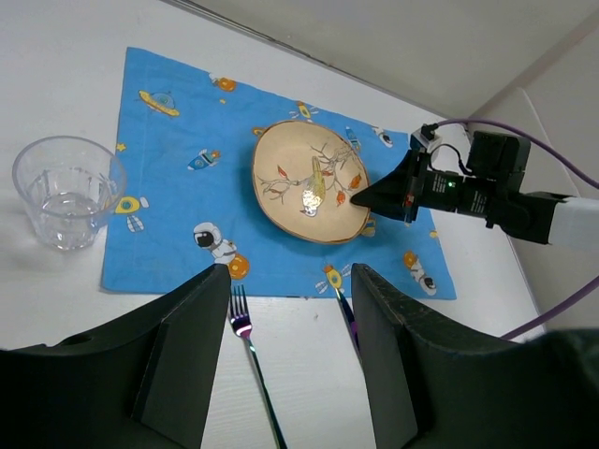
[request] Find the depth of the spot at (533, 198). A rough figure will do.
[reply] About 454 mm
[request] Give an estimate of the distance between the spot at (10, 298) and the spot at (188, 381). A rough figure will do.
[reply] About 324 mm
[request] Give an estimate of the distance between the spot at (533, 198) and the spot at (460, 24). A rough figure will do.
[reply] About 490 mm
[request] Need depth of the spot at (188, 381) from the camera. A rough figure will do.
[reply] About 98 mm
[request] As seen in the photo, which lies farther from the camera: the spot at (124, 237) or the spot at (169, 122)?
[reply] The spot at (169, 122)
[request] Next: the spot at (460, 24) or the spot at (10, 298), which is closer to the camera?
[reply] The spot at (10, 298)
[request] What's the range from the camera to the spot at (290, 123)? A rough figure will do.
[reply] About 559 mm
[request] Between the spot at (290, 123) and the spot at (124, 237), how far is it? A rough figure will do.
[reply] About 293 mm
